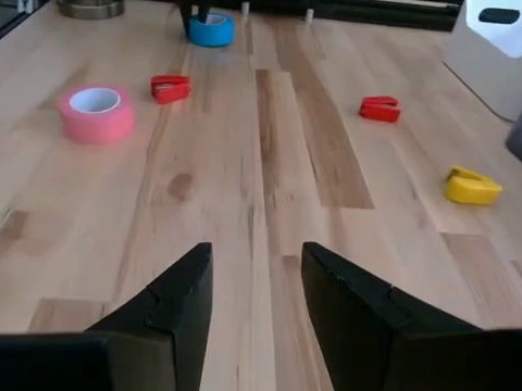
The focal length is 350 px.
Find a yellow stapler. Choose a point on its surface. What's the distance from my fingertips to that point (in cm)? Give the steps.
Where the fingertips would meet: pixel (264, 255), depth ≈ 10.9 cm
Yellow stapler: pixel (474, 189), depth ≈ 28.2 cm
Ahead = object depth - fingertip depth = 28.2 - 10.9 = 17.3 cm
Right of the fingertips ≈ 18.6 cm
Down from the fingertips ≈ -2.4 cm
Straight-line distance = √(ahead² + right² + down²) = √(17.3² + 18.6² + (-2.4)²) = 25.5 cm
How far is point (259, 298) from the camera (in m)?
0.213
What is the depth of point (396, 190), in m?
0.296
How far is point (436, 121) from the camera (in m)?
0.385
